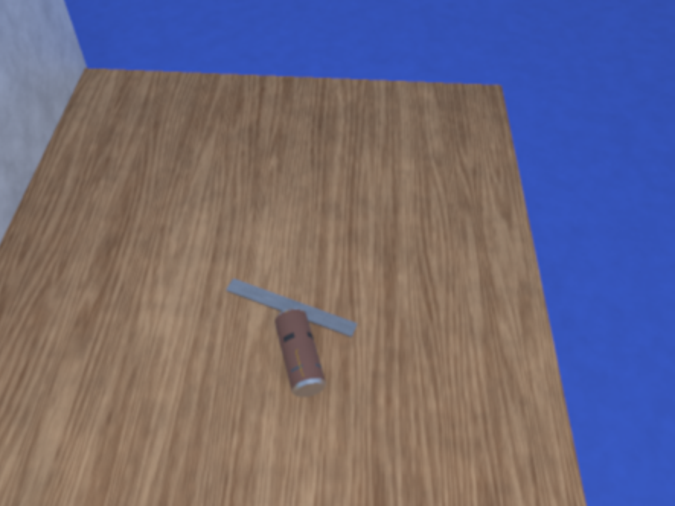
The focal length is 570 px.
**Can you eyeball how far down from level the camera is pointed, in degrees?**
51 degrees.

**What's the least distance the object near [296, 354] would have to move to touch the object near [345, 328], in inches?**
0.4 inches.

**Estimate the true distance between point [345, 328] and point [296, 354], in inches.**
4.7 inches.

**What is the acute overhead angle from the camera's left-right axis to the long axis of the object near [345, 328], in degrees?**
21 degrees.

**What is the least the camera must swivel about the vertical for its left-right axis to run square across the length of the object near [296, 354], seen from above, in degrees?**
19 degrees.

